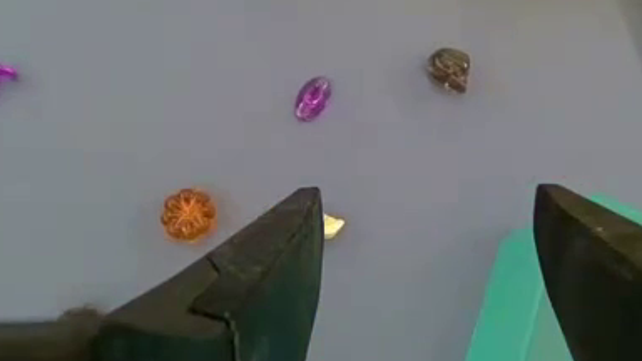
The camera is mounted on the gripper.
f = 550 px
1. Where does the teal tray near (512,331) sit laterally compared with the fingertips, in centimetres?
right by 4.4
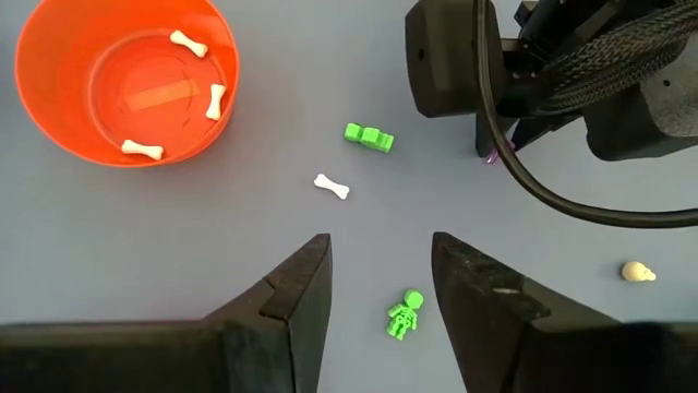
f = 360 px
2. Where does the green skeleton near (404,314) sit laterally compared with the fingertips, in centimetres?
right by 2.8
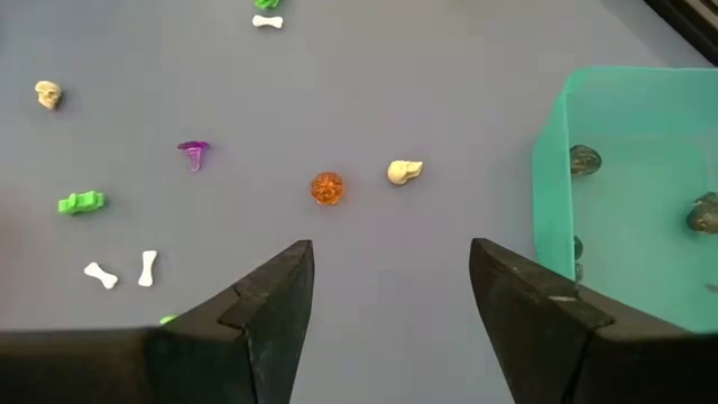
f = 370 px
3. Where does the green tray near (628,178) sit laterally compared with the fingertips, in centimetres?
right by 17.0
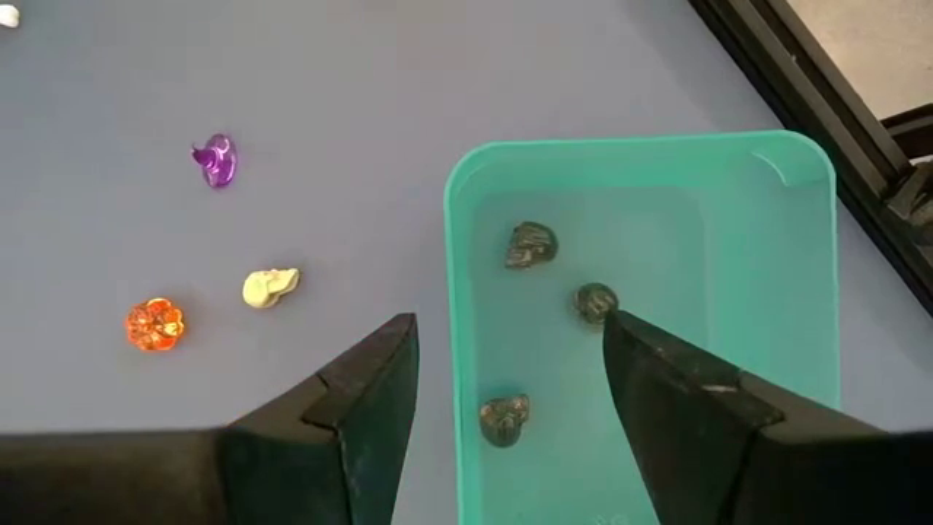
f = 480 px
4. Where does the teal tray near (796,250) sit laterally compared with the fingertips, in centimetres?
right by 10.3
